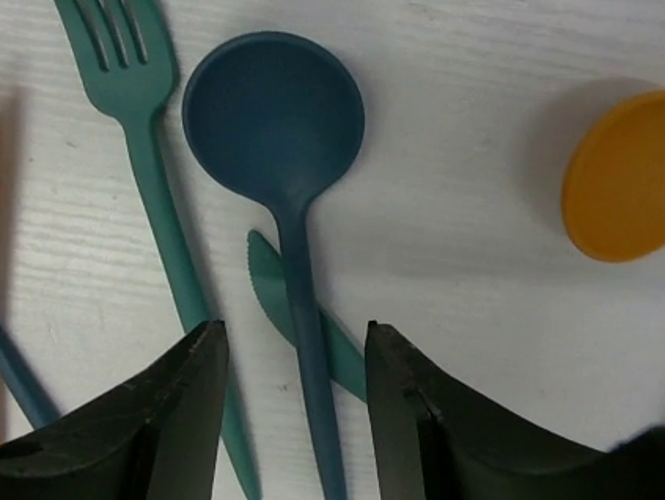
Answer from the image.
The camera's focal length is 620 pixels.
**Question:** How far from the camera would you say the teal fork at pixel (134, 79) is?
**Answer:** About 143 millimeters.

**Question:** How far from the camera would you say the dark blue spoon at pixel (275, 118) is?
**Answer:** About 137 millimeters.

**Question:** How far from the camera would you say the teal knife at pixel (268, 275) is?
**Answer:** About 167 millimeters.

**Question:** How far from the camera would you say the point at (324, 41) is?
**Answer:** About 143 millimeters.

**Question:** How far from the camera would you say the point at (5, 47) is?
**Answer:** About 142 millimeters.

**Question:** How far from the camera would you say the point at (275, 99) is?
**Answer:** About 134 millimeters.

